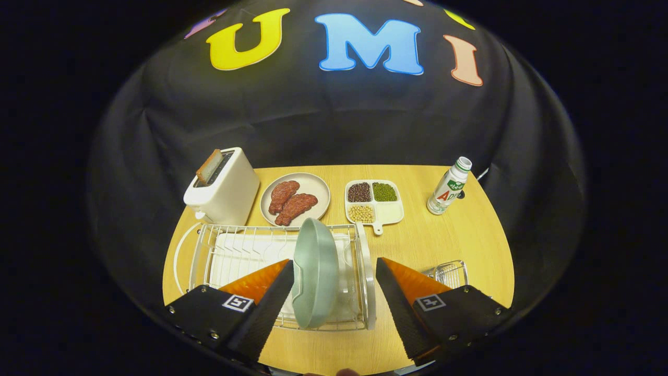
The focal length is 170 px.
Between the round wooden table near column 469, row 235 and the white toaster near column 224, row 188, the distance is 66.0 cm.
Between the white bottle near column 449, row 187 and the spot at pixel column 401, row 250, the distance is 20.8 cm.
Between the spot at pixel column 379, row 300 and the spot at pixel column 461, row 108, the distance is 78.1 cm.
Between the spot at pixel column 356, row 164 and the spot at pixel column 293, row 233, the distance is 43.0 cm.
